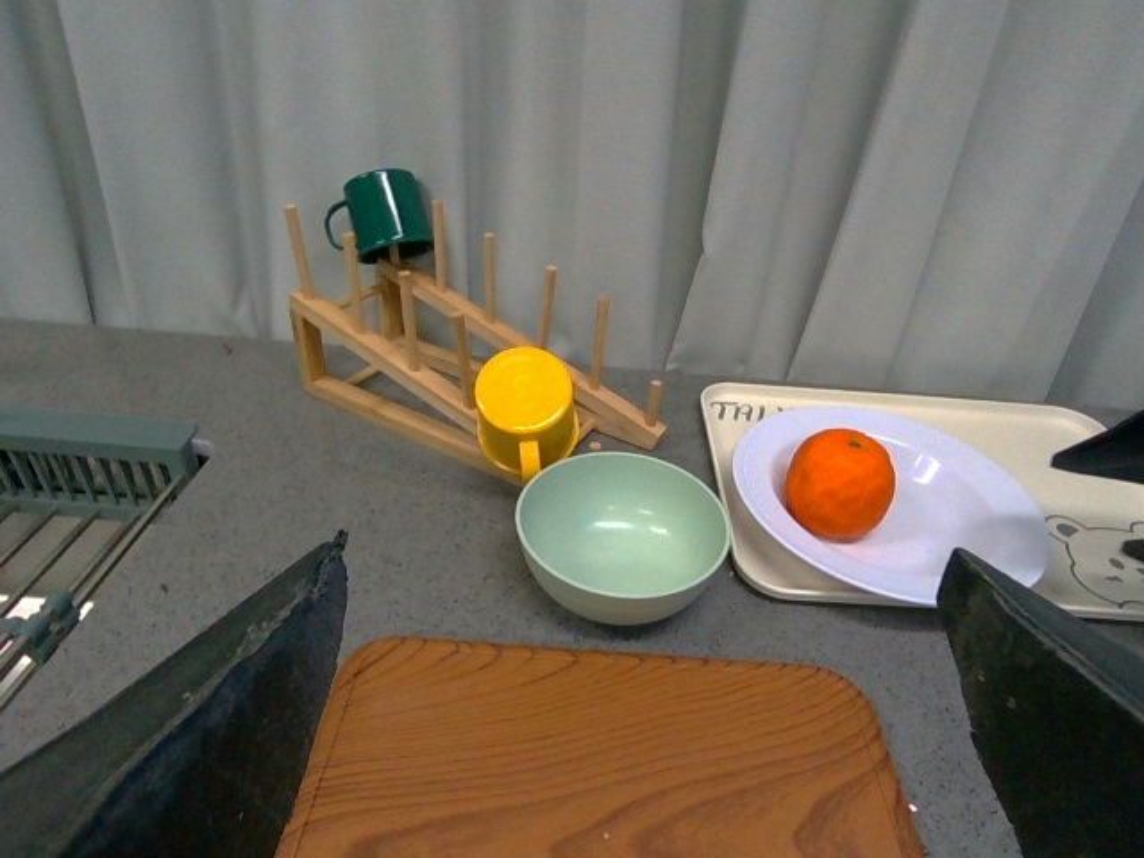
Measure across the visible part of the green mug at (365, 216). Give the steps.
Actual span ≈ 10.5 cm
Edge pixels: (323, 221), (430, 211)
Apparent span = √((430 - 323)² + (221 - 211)²) = 107 px
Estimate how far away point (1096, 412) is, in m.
0.746
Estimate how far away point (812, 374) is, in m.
0.732
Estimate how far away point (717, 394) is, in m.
0.709
